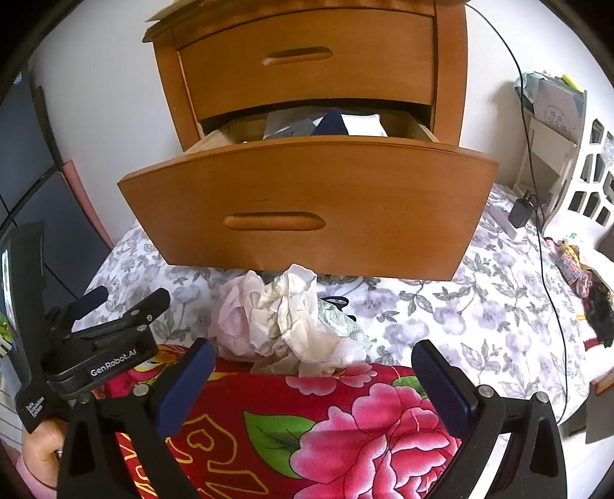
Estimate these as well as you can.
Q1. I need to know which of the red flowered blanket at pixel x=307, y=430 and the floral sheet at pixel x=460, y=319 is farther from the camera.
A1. The floral sheet

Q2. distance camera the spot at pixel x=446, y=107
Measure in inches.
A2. 9 inches

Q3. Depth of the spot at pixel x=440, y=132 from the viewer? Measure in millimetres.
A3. 264 millimetres

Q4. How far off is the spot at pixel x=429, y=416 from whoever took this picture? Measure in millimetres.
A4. 129 millimetres

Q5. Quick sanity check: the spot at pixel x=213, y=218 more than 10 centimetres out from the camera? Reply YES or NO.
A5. YES

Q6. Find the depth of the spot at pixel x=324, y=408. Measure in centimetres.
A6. 13 centimetres

